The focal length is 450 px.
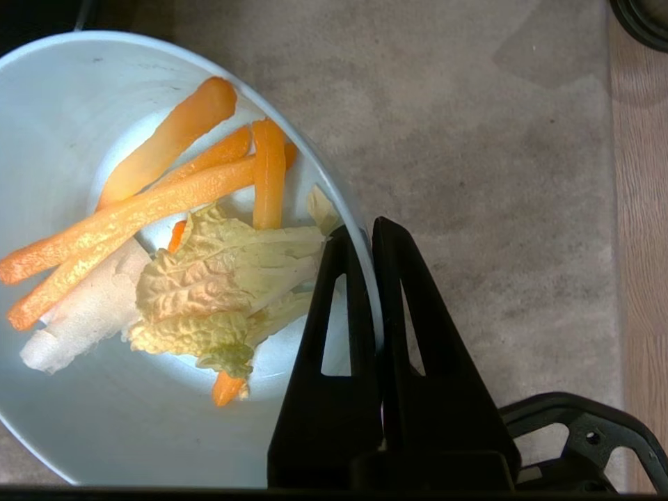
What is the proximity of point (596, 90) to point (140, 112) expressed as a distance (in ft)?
2.354

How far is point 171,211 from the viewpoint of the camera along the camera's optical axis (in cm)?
12.6

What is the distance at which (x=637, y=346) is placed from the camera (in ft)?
2.530

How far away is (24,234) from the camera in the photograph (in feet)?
0.448

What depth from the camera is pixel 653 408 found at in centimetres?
79.3

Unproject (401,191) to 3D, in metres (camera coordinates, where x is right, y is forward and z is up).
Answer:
(0.110, 0.738, 0.096)

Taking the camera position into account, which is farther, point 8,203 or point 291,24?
point 291,24

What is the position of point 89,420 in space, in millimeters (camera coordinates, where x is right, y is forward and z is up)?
(-77, 139, -54)

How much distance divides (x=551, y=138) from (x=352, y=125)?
308 mm

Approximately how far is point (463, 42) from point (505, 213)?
0.896 feet

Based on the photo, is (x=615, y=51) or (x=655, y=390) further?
(x=655, y=390)

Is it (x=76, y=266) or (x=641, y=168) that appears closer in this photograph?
(x=76, y=266)

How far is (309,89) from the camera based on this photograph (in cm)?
68.2

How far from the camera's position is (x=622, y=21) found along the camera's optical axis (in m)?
0.643

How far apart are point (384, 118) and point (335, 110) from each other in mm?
79

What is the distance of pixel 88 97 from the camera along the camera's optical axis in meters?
0.124

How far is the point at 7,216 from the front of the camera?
0.435 feet
